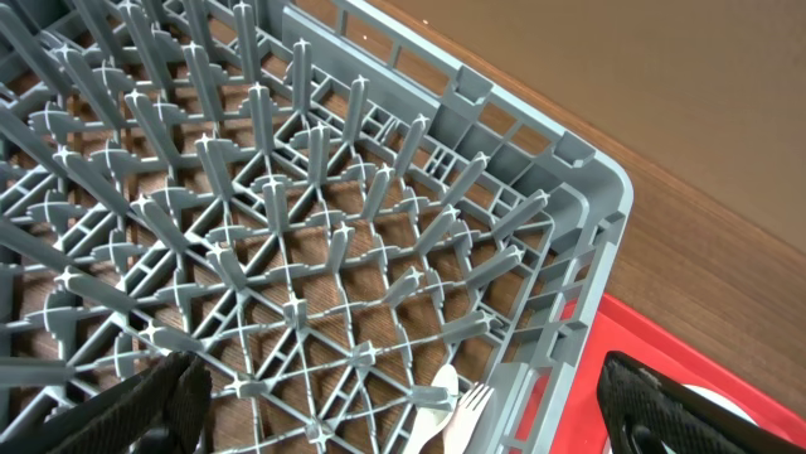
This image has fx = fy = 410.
Relative to the gripper, the white fork at pixel (465, 406) is on the right.
To line the gripper up with the grey rack at pixel (554, 215), it needs to move 13.8 cm to the right.
Going by the hand-eye camera, the hand must shift toward the white fork at pixel (465, 406) down.
